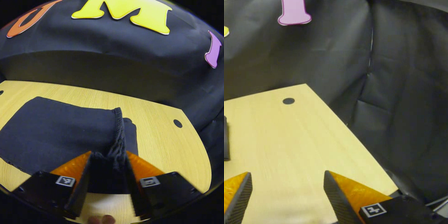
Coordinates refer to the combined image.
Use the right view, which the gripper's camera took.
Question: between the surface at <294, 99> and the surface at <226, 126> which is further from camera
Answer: The surface at <294, 99> sits farther back.

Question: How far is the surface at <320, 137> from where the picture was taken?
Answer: Around 408 millimeters.

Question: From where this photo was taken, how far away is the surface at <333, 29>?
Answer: Roughly 615 millimeters from the viewpoint.

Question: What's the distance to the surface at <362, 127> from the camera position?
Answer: Depth: 1000 millimeters.

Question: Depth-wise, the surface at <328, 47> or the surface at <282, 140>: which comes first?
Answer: I'd say the surface at <282, 140>.

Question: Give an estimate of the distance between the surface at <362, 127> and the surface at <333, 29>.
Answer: Best guess: 701 millimeters.

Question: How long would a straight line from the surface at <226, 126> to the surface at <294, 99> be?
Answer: I'd say 287 millimeters.

